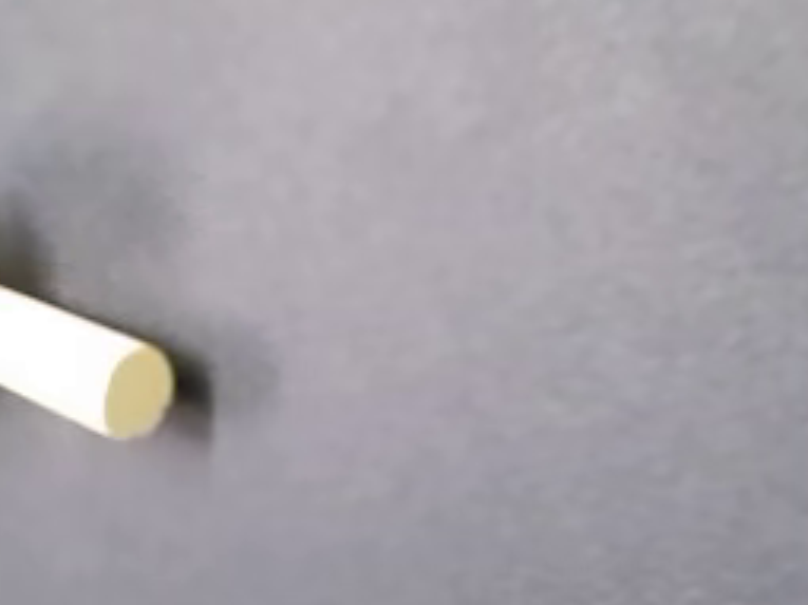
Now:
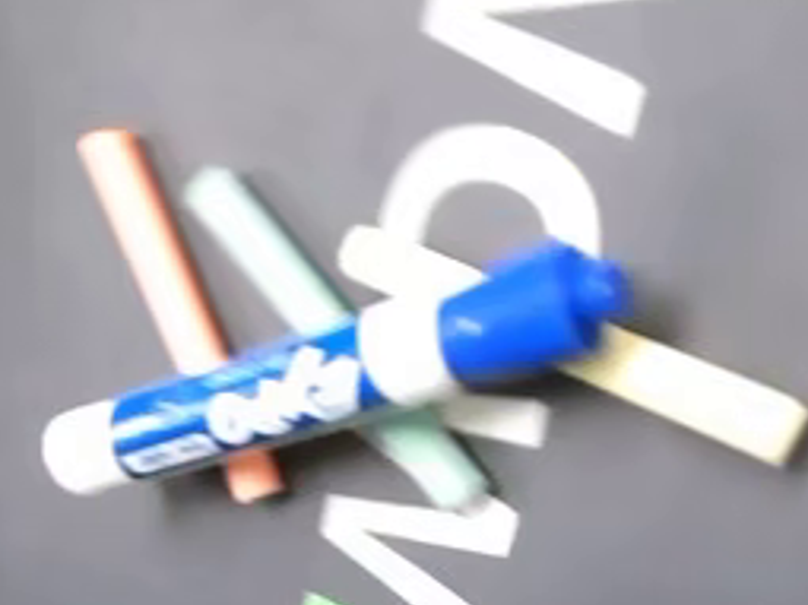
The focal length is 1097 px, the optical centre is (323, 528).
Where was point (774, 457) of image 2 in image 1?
[110, 424]
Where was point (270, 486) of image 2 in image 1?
out of view
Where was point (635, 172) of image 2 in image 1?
out of view
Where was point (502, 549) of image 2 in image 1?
out of view
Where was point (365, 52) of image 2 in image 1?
out of view
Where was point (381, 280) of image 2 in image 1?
out of view
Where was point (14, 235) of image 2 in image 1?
out of view
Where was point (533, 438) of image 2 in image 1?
out of view
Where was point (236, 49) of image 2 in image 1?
out of view
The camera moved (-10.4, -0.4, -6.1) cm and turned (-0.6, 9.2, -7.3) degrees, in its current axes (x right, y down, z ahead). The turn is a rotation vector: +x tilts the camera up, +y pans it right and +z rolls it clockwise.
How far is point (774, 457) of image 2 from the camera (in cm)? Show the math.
In image 1: (110, 424)
Lens distortion: small
With the camera's turn undone = (110, 424) rotated by (0.6, -9.2, 7.3) degrees = (-63, 368)
Shift in x = -63 - 774 = -837 px
Pixels from centre = -63 - 323 = -386 px
Depth = (focal length · move right - pixels from centre · move ahead) / shift = (1097 · (-10.4) - (-386) · (-6.1)) / (-837) = (-11408.8 - 2354.6) / (-837) = -13763.4 / (-837) = 16.4 cm
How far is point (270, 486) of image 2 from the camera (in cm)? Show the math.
In image 1: out of view, so can't triangulate
Depth ≈ 22.4 cm
